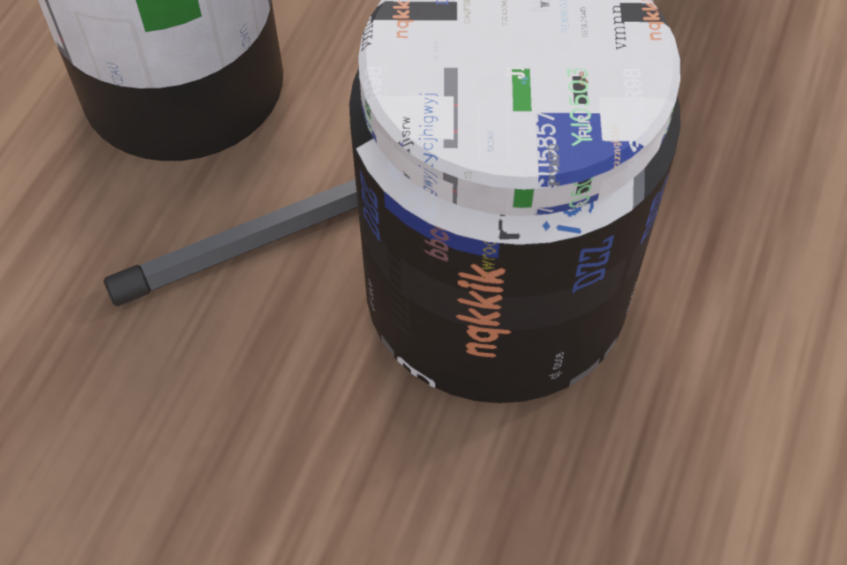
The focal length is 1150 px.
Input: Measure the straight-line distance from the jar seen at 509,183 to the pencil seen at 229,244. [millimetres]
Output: I get 146 millimetres.
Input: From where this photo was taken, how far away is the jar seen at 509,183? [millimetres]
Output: Roughly 264 millimetres from the viewpoint.
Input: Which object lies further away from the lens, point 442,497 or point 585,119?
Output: Probably point 442,497.
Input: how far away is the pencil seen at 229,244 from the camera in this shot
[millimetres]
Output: Estimated at 383 millimetres.
